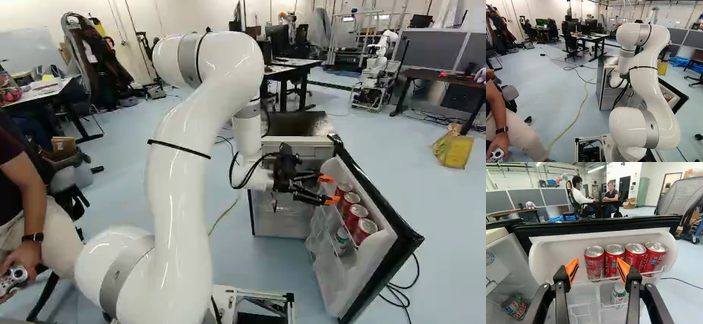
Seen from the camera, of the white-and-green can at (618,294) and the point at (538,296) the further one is the white-and-green can at (618,294).
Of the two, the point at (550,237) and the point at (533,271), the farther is the point at (550,237).
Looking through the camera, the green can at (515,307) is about 0.297 m away.
